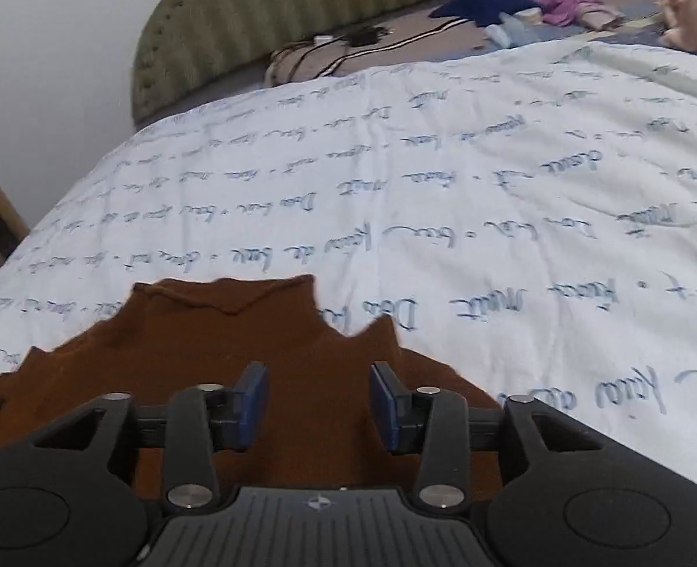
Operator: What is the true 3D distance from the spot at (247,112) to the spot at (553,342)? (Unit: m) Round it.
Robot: 0.49
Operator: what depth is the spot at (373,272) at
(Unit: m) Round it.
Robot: 0.29
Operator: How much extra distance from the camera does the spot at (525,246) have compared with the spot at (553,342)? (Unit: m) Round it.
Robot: 0.05
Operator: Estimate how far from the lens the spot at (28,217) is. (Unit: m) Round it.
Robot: 1.03
